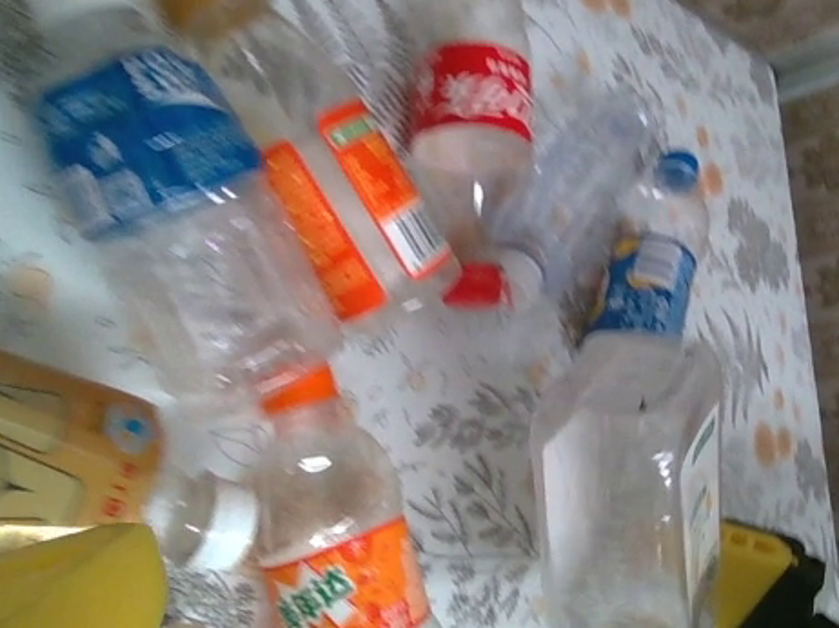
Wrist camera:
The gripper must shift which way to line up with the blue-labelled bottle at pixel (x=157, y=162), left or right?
left
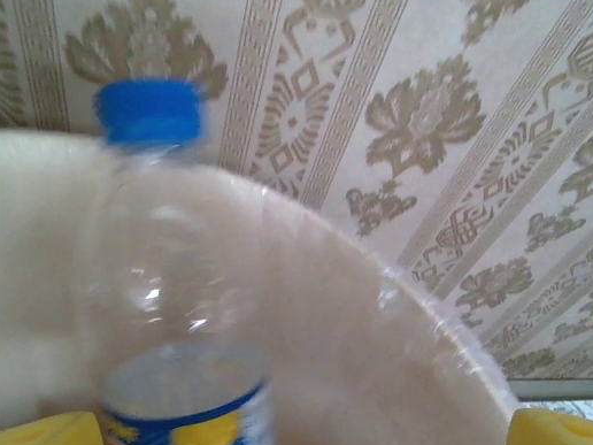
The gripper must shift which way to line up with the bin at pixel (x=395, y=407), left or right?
right
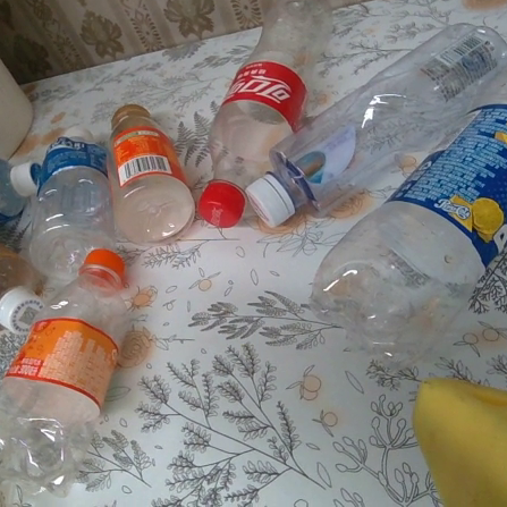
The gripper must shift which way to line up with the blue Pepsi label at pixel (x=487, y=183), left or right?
right
